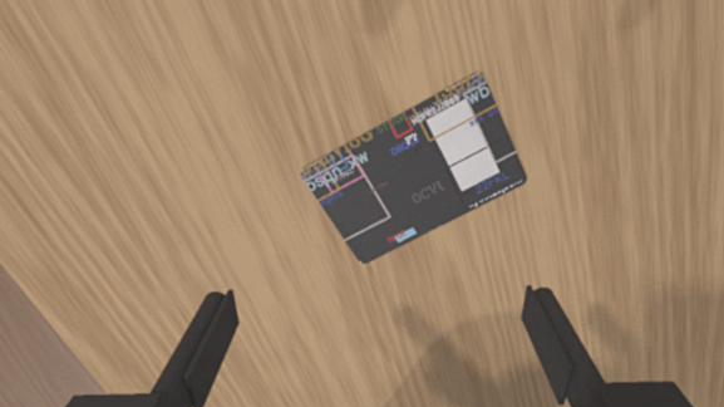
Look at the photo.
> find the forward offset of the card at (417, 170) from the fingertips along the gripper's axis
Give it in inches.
roughly 3.1 in
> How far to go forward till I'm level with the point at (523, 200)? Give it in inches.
roughly 3.2 in
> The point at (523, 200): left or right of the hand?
right
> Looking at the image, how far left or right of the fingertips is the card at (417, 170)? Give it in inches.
0.6 in right
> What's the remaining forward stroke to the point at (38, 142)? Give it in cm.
roughly 7.6 cm
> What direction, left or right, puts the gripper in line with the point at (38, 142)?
left
